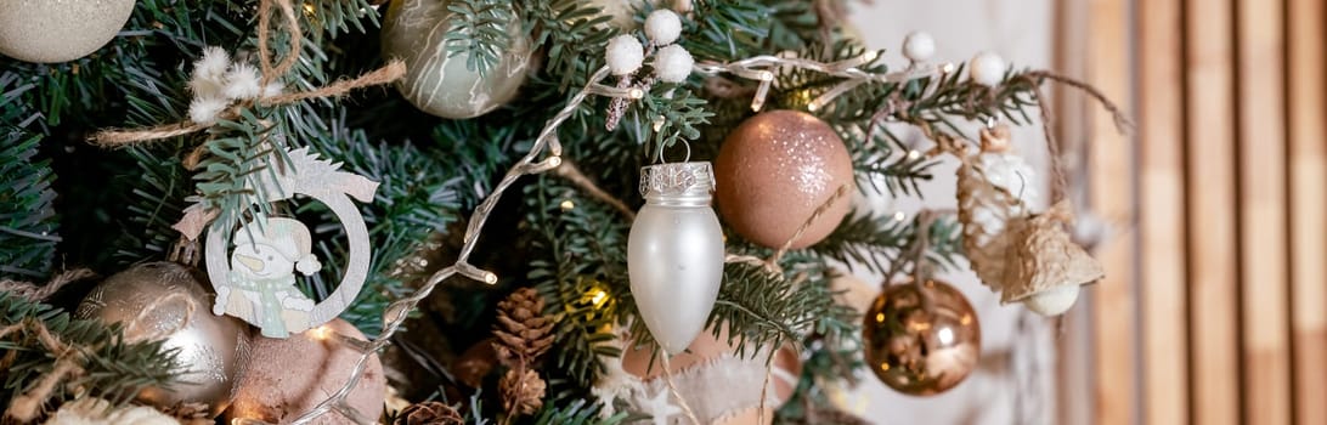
<question>Estimate, in the real 3D scene, the distance from the wooden snowman ornament at <284, 247> to the rose gold glitter ball at <781, 177>. Use metres.</question>
<answer>around 0.218 meters</answer>
<question>Estimate, in the real 3D scene, the distance from the spot at <767, 208> to the spot at <226, 225>. Use metres.</question>
<answer>around 0.234 meters</answer>
<question>Estimate, in the real 3D scene, the distance from the spot at <445, 96> to the spot at <818, 98>. Use metres.</question>
<answer>around 0.184 meters</answer>
<question>Estimate the camera's range to the rose gold glitter ball at <781, 177>. Use metres.</question>
<answer>around 0.652 meters</answer>
<question>Estimate how far from the lens the wooden snowman ornament at <284, 247> is. Use metres.</question>
<answer>around 0.608 meters</answer>
<question>I need to know which of the spot at <226, 225> and the spot at <818, 98> is farther from the camera.</question>
<answer>the spot at <818, 98></answer>
<question>What distance is the spot at <445, 96> from the camera at? Use metres.</question>
<answer>around 0.639 meters</answer>
